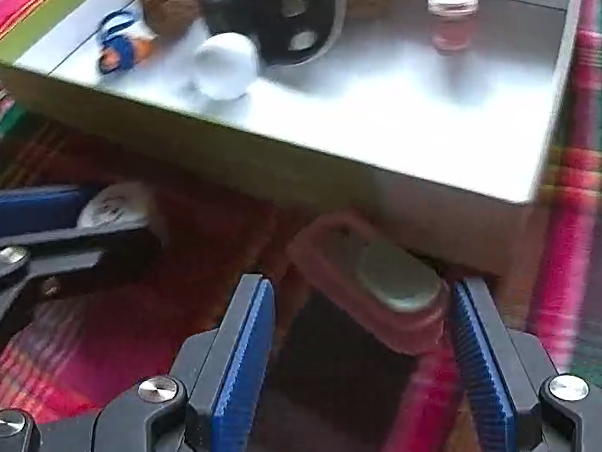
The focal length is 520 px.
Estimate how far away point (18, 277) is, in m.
0.104
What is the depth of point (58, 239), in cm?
12.3
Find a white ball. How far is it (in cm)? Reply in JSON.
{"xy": [225, 65], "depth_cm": 19.3}
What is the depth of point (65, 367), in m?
0.136
